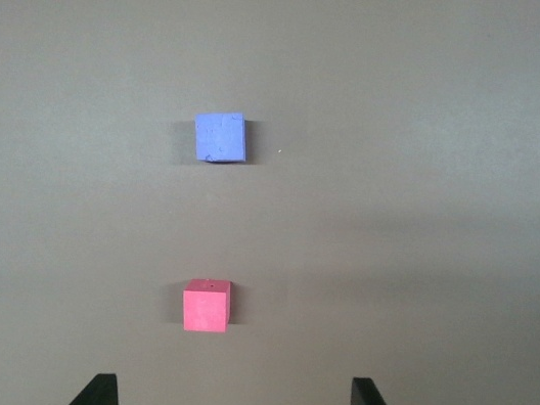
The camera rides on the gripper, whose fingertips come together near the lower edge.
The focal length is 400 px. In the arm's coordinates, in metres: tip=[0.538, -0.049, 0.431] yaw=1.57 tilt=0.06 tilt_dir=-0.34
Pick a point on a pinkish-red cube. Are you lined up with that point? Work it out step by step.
Pinkish-red cube: at (207, 305)
Where the gripper would land: (259, 248)
Error right in the image ≈ -0.073 m
Error up in the image ≈ -0.071 m
Image right, in the arm's axes = (cos(yaw), sin(yaw)) = (cos(1.57), sin(1.57)) = (0.001, 1.000)
Image up, in the arm's axes = (-sin(yaw), cos(yaw)) = (-1.000, 0.001)
Move = error right × image right + error up × image up = -0.073 × (0.001, 1.000) + (-0.071) × (-1.000, 0.001) = (0.071, -0.073) m
Target = tip + move = (0.538, -0.049) + (0.071, -0.073) = (0.609, -0.122) m
Length of the move = √(0.071² + (-0.073)²) = 0.102 m
Lined up (within 0.02 m)? 0.102 ≥ 0.02, so no
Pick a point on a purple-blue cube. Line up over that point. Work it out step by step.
Purple-blue cube: at (221, 138)
Where the gripper would land: (259, 248)
Error right in the image ≈ -0.045 m
Error up in the image ≈ 0.153 m
Image right, in the arm's axes = (cos(yaw), sin(yaw)) = (cos(1.57), sin(1.57)) = (0.001, 1.000)
Image up, in the arm's axes = (-sin(yaw), cos(yaw)) = (-1.000, 0.001)
Move = error right × image right + error up × image up = -0.045 × (0.001, 1.000) + 0.153 × (-1.000, 0.001) = (-0.153, -0.045) m
Target = tip + move = (0.538, -0.049) + (-0.153, -0.045) = (0.385, -0.094) m
Length of the move = √((-0.153)² + (-0.045)²) = 0.159 m
Already lined up (within 0.02 m)? 0.159 ≥ 0.02, so no
